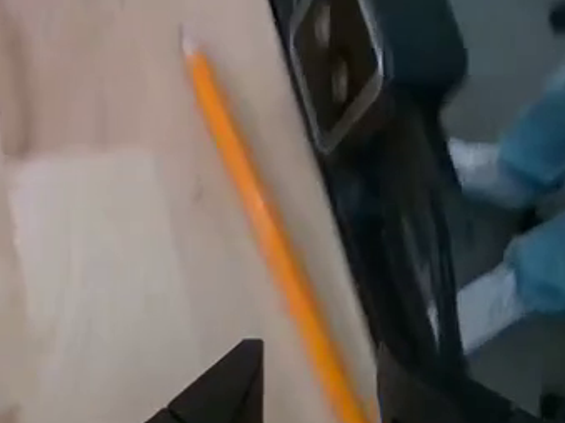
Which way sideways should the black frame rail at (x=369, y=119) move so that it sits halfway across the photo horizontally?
left
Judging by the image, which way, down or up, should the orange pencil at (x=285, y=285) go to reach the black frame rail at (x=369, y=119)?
up
